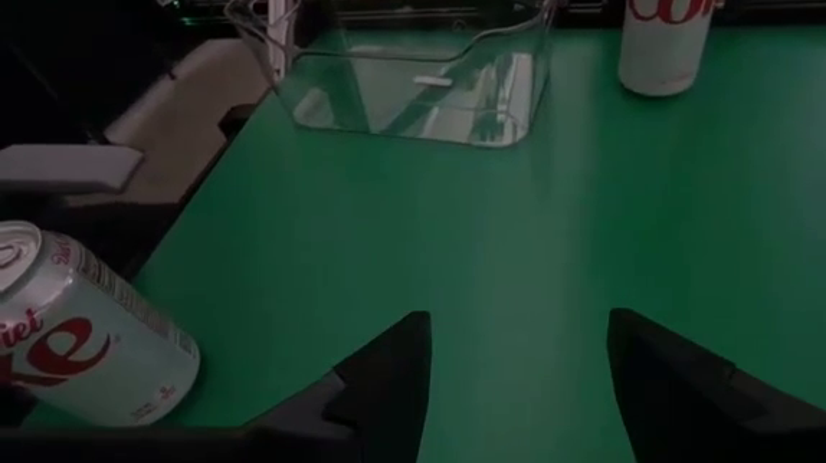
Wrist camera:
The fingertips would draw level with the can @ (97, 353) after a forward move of 9.8 cm.
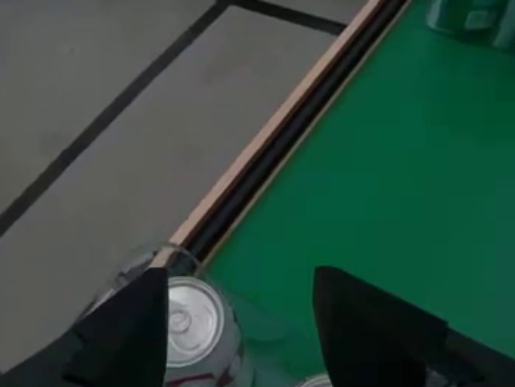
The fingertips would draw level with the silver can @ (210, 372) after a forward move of 12.5 cm.
